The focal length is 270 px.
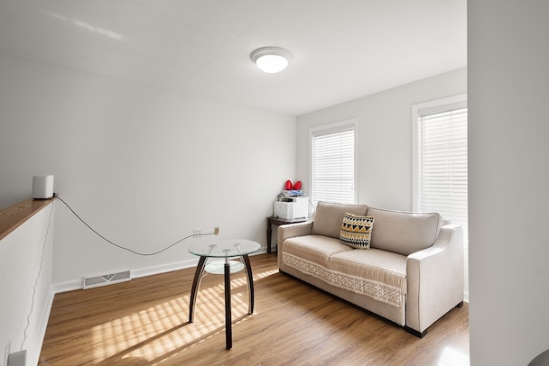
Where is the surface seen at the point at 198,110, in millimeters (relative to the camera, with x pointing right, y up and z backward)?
(-1101, 1048, -3909)

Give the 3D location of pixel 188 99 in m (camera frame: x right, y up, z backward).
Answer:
(-1.21, 1.18, -3.82)

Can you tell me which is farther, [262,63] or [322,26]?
[262,63]

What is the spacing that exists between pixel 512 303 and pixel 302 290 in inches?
88.3

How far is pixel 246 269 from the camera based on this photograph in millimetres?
2485

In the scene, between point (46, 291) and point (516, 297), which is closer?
point (516, 297)

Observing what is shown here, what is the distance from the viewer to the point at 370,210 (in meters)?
3.32

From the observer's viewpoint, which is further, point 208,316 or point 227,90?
point 227,90

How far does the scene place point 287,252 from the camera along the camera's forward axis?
11.2ft

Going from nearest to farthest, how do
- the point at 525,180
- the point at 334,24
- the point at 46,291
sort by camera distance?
the point at 525,180, the point at 334,24, the point at 46,291

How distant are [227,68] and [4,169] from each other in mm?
2440

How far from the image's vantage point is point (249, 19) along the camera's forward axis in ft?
6.77

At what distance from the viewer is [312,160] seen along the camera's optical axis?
475 centimetres

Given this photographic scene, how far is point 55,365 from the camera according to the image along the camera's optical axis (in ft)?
5.90

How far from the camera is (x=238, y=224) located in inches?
170

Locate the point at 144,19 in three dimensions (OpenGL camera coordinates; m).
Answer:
(-1.00, 1.26, -2.09)

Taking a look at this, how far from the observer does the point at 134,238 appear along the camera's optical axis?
3418mm

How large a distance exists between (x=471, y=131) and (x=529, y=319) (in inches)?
29.5

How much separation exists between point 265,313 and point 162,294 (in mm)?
1211

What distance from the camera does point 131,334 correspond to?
85.3 inches

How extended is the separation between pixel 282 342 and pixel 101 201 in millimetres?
2602

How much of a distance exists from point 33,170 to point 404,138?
4197 mm

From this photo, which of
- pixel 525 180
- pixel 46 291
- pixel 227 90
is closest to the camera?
pixel 525 180
